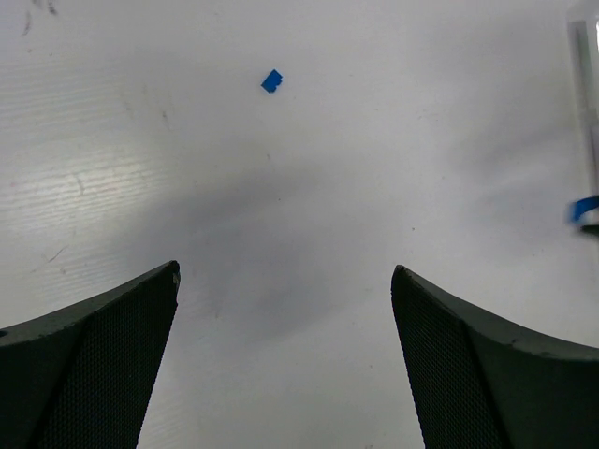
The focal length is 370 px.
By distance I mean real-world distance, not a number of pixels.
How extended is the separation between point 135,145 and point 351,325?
24.4 centimetres

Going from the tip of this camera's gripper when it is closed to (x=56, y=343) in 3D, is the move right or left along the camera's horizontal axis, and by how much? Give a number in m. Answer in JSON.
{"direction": "left", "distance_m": 0.044}

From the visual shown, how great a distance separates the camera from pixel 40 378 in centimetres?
7.0

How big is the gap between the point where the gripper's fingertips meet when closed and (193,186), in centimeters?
16.4

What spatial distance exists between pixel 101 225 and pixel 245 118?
0.450ft

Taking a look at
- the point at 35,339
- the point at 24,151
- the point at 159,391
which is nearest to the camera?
the point at 35,339

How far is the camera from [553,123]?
0.43 m

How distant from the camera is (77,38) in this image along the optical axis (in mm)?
251

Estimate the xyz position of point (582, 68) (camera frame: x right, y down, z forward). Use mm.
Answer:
(345, -192, 440)

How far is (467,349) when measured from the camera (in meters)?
0.08

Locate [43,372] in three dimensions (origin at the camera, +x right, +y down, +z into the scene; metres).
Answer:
(-0.050, 0.029, 0.071)

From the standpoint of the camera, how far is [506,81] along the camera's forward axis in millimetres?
403

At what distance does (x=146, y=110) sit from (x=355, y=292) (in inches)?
9.29

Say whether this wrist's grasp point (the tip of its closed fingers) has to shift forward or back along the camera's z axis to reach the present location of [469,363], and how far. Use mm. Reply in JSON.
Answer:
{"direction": "back", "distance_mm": 69}

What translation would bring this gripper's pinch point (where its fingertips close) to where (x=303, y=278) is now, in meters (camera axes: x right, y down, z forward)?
(0.011, 0.028, 0.177)

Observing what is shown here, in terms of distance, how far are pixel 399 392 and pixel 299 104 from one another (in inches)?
11.84

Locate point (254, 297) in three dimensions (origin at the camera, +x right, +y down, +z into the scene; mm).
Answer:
(-37, 60, 311)

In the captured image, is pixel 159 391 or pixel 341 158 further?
pixel 341 158

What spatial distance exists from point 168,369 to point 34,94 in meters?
0.22

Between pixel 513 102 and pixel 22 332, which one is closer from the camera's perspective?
pixel 22 332

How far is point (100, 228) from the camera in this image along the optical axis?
0.865 feet

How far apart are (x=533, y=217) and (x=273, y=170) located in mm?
328

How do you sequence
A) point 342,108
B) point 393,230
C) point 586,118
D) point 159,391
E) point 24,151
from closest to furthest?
point 24,151
point 159,391
point 342,108
point 393,230
point 586,118

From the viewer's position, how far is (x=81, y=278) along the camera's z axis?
261 millimetres

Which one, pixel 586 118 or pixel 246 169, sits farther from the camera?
pixel 586 118

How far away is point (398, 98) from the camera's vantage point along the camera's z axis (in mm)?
352

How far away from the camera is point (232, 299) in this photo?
0.30m
